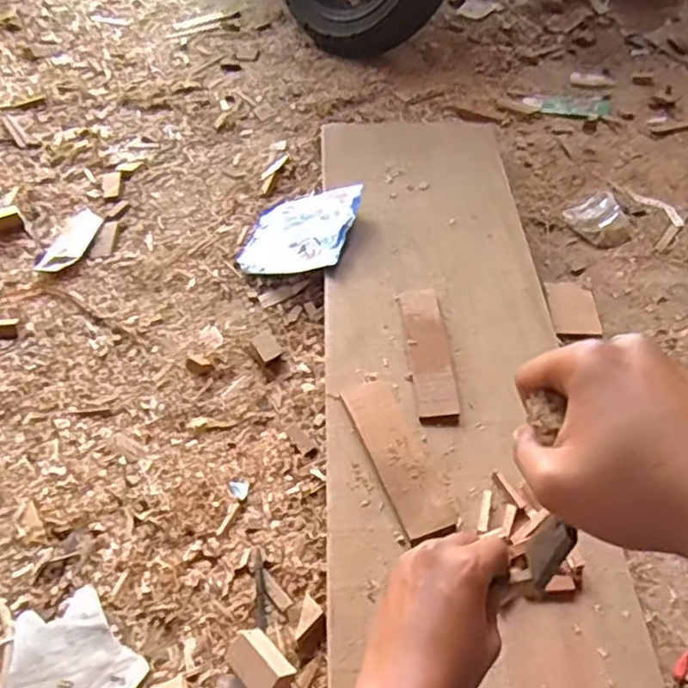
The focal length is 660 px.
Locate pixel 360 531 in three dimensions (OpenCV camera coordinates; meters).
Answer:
(0.016, 0.179, 0.633)

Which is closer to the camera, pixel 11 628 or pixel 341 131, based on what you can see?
pixel 11 628

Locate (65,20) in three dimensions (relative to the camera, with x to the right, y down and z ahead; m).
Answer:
(-0.622, -0.724, 1.482)

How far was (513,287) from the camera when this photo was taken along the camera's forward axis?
851 millimetres

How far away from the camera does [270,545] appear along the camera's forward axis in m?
0.67

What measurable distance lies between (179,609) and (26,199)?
709 mm

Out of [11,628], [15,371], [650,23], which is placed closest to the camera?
[11,628]

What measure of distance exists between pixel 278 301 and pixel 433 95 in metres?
0.57

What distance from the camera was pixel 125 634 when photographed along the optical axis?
2.047 ft

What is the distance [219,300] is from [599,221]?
0.57 m

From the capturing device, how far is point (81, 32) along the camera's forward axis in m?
1.45

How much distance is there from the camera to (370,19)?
1.28 meters

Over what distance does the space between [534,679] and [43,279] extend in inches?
30.73

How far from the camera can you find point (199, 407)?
80.5 centimetres

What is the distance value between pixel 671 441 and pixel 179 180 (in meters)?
0.96

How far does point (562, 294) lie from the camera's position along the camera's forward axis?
89.6 centimetres

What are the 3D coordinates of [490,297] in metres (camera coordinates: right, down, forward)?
(0.186, -0.059, 0.840)

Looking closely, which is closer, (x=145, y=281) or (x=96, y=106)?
(x=145, y=281)

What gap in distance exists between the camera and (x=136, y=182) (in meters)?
1.07

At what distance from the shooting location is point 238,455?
0.76 m

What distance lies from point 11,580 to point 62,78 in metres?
1.01

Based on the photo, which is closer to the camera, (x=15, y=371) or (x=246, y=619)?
(x=246, y=619)

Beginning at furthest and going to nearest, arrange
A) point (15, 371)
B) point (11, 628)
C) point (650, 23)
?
1. point (650, 23)
2. point (15, 371)
3. point (11, 628)
